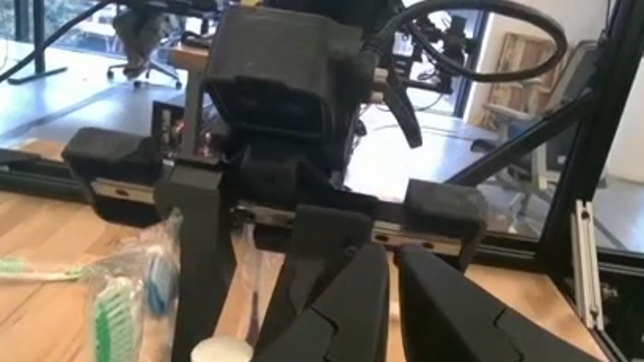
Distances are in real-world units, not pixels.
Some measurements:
Measure how far the spot at 8,183 and the spot at 308,199 are from each other.

~55.1cm

Check whether the distance from the camera to the spot at 548,129 exceeds 90cm. Write 1 for yes and 0 for no.

0

What's the depth of the spot at 308,199 in this frame?

22.6cm from the camera.

How far does the camera sit from the spot at 154,284?

Looks like 18.4cm.

